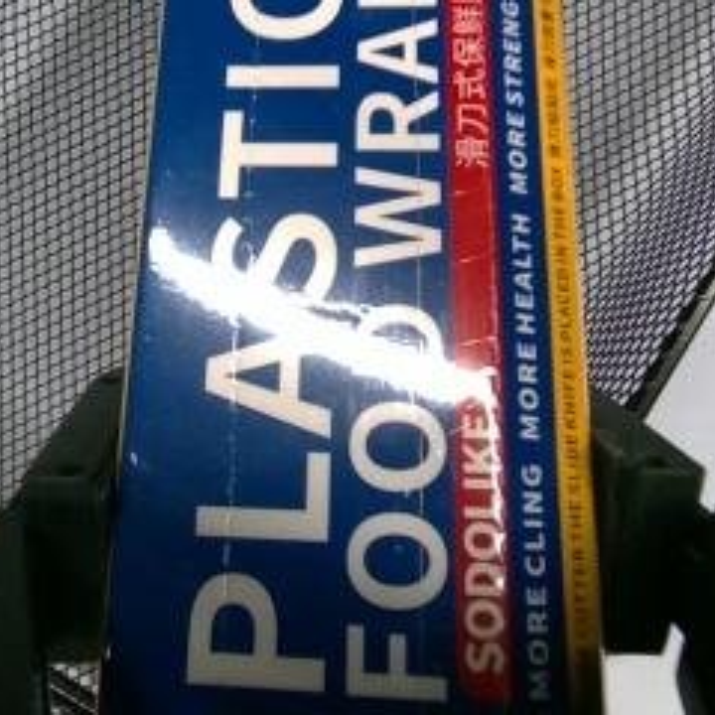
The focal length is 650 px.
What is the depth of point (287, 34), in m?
0.08
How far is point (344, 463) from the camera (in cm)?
6.8
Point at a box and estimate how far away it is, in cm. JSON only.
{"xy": [358, 549], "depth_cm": 6.6}
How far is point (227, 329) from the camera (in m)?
0.07
